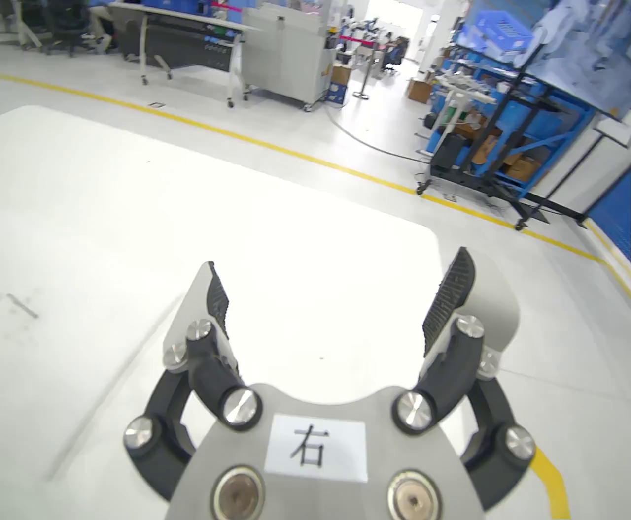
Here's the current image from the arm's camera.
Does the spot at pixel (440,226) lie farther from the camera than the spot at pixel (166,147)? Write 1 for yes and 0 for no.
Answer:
1
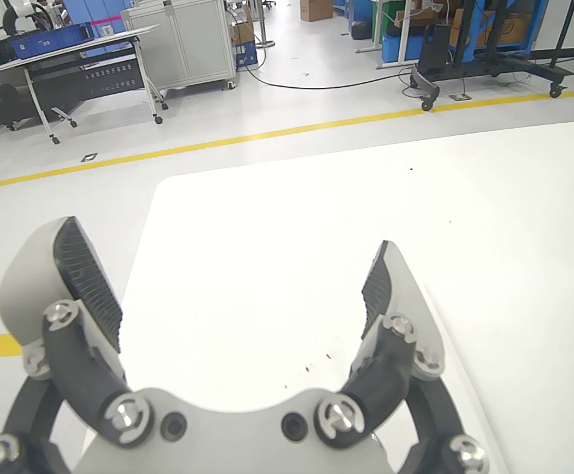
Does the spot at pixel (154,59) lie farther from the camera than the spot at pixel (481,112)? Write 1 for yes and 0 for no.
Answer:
1
